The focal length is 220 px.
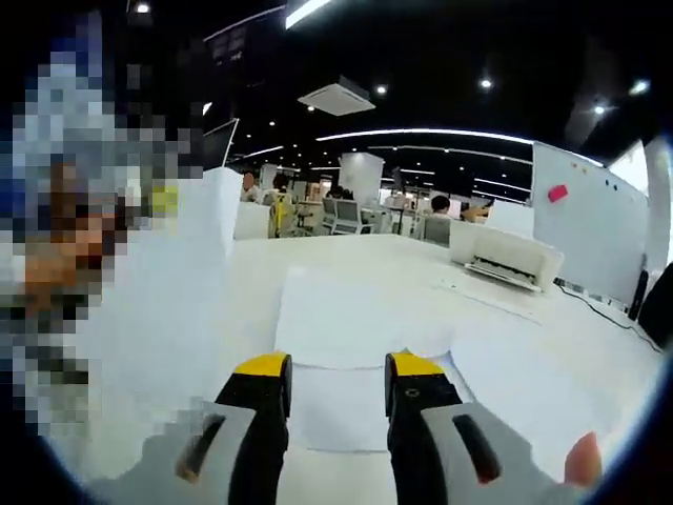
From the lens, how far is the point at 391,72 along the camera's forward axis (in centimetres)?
217.9

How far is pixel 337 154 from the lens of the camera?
5203mm

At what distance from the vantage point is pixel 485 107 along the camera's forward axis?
2277 millimetres

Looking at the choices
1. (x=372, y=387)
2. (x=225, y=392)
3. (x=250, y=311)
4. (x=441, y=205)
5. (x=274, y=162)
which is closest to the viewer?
(x=225, y=392)

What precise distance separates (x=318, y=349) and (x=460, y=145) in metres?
5.566

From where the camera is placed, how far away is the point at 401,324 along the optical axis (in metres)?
0.270

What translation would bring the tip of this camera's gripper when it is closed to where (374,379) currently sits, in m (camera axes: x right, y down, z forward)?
(0.022, 0.053, 0.043)

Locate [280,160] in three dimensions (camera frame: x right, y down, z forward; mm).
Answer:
(-1373, -2293, 4878)

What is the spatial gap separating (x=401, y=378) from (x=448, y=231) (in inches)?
93.60

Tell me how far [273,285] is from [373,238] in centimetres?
67.0

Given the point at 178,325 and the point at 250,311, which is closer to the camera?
the point at 178,325

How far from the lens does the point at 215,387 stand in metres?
0.130

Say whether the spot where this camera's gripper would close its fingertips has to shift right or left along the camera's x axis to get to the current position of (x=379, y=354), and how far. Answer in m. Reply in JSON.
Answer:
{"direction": "right", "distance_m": 0.032}

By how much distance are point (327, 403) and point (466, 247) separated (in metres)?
0.686

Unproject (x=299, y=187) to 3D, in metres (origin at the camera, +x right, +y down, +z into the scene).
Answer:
(-0.915, -1.629, 5.112)

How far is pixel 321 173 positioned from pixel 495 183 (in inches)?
191.90

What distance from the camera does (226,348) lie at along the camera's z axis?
17.8 centimetres

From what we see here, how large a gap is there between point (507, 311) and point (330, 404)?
38.5 centimetres

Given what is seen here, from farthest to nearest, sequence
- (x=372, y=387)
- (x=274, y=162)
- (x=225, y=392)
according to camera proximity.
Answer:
(x=274, y=162) → (x=372, y=387) → (x=225, y=392)

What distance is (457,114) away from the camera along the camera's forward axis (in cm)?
278.9

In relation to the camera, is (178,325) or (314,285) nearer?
(178,325)

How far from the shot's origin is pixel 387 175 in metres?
5.685

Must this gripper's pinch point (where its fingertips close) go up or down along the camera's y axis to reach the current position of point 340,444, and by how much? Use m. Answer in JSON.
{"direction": "down", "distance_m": 0.066}

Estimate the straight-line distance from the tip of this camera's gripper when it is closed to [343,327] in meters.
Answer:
0.127

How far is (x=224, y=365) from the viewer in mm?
156

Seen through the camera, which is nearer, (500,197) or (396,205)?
(396,205)

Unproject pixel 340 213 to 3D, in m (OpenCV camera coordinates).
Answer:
(0.046, -0.645, 3.333)
